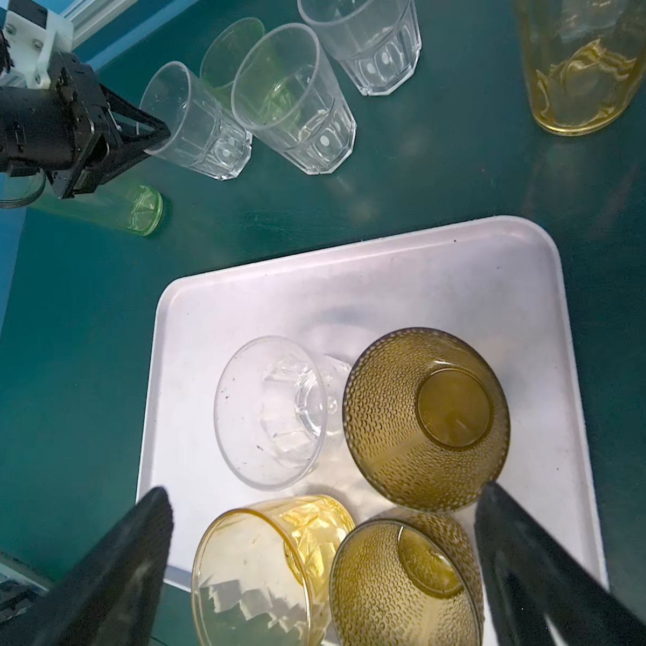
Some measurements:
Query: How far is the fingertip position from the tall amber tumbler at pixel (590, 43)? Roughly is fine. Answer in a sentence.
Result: The gap between the jaw tips and the tall amber tumbler at pixel (590, 43) is about 24 centimetres.
